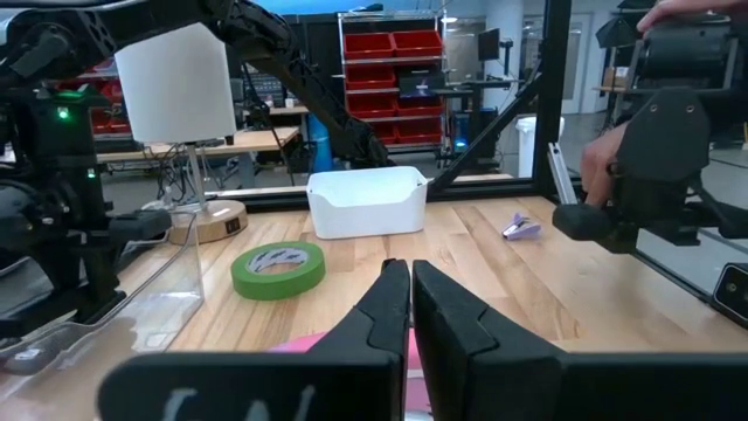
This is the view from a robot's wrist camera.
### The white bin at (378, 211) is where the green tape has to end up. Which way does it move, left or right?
right

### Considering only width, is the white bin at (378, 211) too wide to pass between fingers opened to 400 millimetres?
no

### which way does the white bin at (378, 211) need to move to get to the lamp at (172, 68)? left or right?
left

